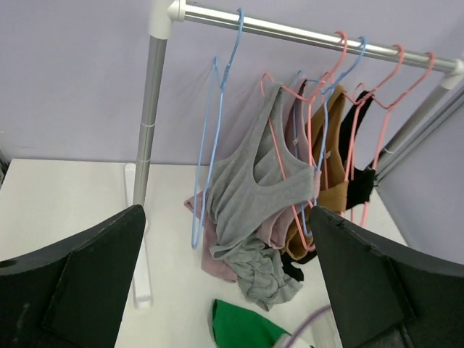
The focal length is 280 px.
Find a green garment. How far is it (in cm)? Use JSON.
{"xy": [239, 328], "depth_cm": 58.6}
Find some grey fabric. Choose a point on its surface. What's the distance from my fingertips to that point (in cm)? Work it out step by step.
Where the fingertips would meet: pixel (229, 213), depth ~ 14.9 cm
Grey fabric: pixel (249, 191), depth ~ 57.8 cm
Ahead = object depth - fingertip depth = 57.8 - 14.9 = 42.9 cm
Right of the fingertips ~ 3.5 cm
Down from the fingertips ~ 1.1 cm
Total distance = sqrt(ahead**2 + right**2 + down**2) = sqrt(42.9**2 + 3.5**2 + 1.1**2) = 43.1 cm
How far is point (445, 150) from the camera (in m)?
0.85
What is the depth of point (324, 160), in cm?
55.5
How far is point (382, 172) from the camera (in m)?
1.05
